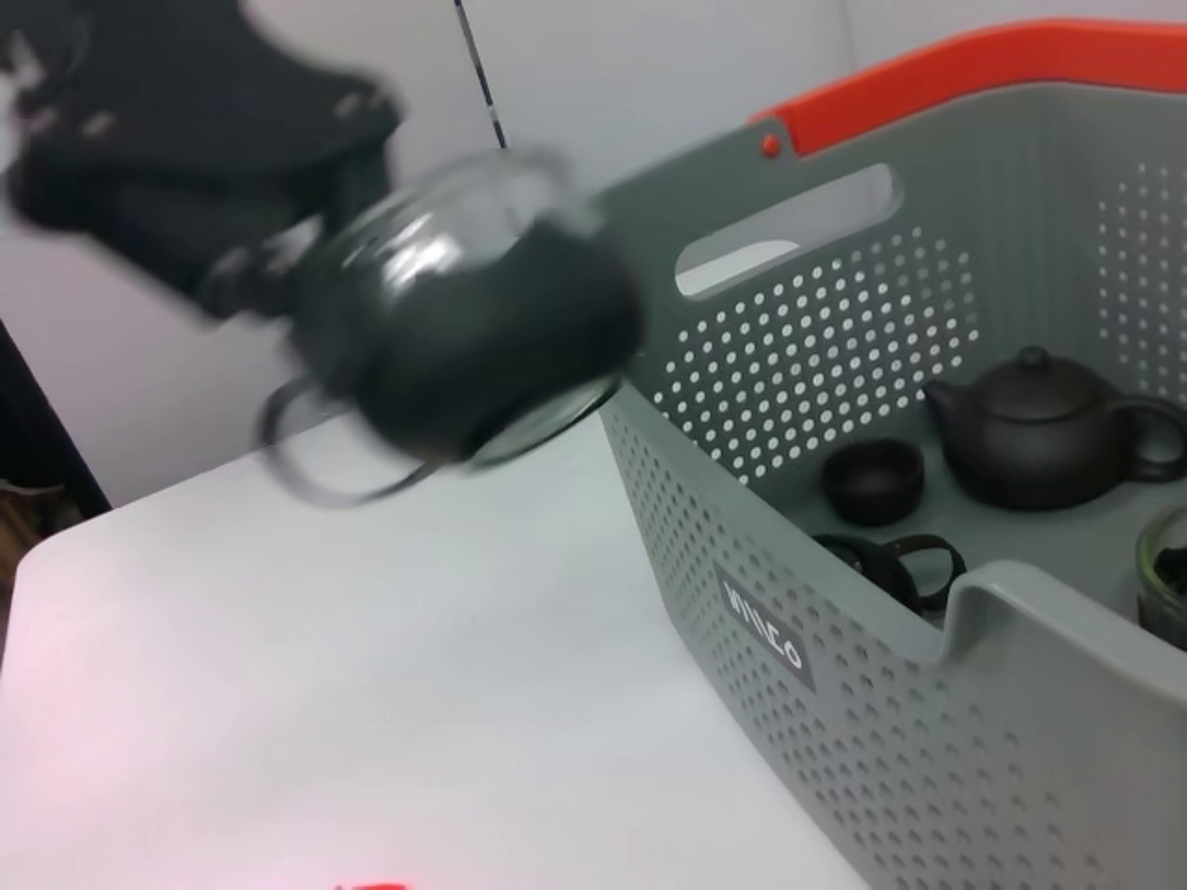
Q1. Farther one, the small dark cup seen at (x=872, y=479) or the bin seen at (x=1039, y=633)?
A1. The small dark cup.

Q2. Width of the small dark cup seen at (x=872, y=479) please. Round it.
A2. About 2 inches, judging by the image.

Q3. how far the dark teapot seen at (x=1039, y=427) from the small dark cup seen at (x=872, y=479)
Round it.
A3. 3 inches

